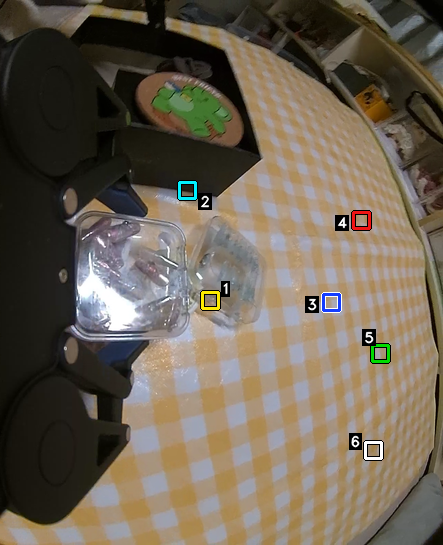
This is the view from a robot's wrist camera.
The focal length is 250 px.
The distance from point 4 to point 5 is 20.8 cm.
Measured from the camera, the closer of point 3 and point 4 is point 3.
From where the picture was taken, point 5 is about 30.4 cm away.
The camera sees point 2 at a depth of 22.1 cm.
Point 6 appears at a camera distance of 24.9 cm.
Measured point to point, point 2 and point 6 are 41.7 cm apart.
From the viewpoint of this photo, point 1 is 19.2 cm away.
